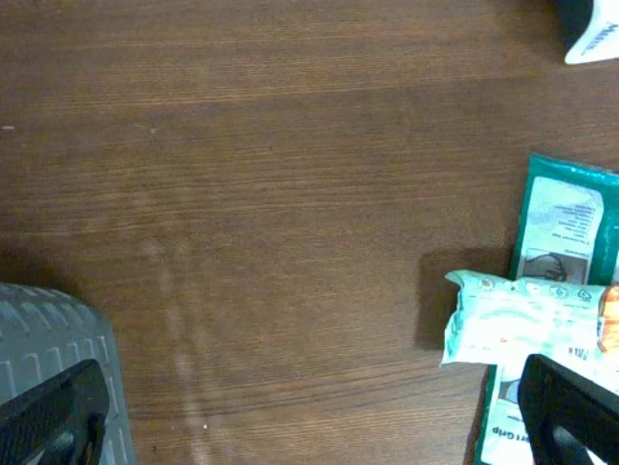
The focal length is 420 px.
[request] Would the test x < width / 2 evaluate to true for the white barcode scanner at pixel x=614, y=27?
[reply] no
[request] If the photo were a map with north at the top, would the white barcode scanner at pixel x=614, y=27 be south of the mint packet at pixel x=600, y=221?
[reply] no
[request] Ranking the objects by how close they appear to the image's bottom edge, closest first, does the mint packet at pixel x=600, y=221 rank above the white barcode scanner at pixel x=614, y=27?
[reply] yes
